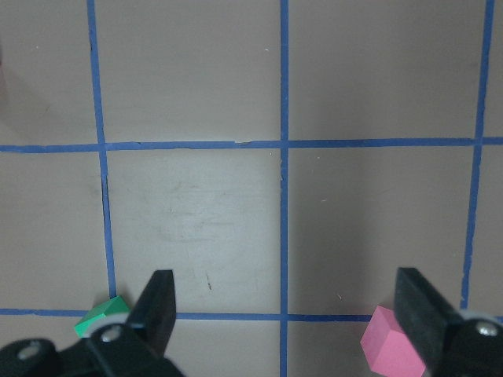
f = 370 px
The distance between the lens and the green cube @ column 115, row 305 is 0.502 m.
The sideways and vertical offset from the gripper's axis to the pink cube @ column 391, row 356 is 0.143 m right and 0.219 m down.
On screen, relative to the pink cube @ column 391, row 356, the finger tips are higher.
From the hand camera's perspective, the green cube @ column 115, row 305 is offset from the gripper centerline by 0.191 m down.
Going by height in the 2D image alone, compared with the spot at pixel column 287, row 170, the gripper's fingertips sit lower.
